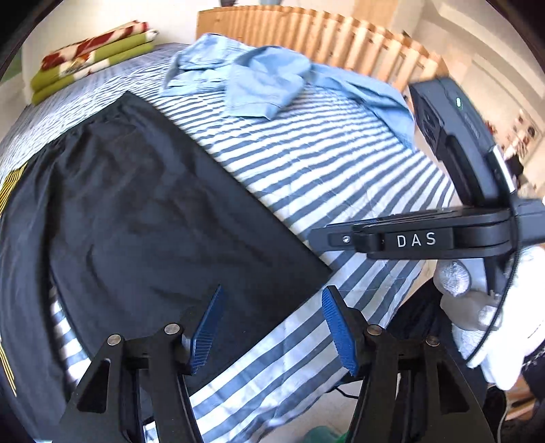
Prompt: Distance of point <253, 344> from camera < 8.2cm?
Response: nope

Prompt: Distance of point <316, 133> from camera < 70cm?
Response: yep

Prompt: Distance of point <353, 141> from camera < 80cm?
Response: yep

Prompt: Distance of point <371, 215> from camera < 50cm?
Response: yep

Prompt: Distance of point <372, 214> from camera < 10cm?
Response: nope

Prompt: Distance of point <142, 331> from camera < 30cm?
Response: yep

